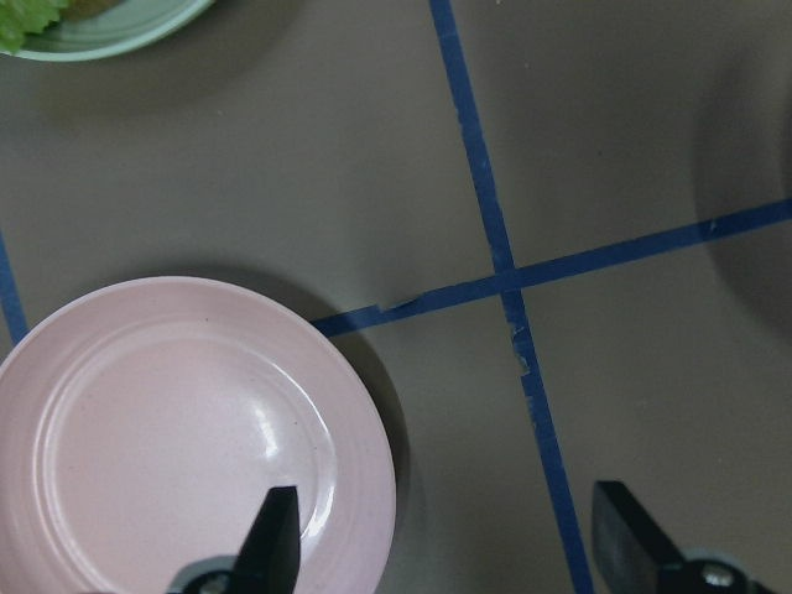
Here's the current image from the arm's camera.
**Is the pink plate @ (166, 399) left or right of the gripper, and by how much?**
125 millimeters to the left.

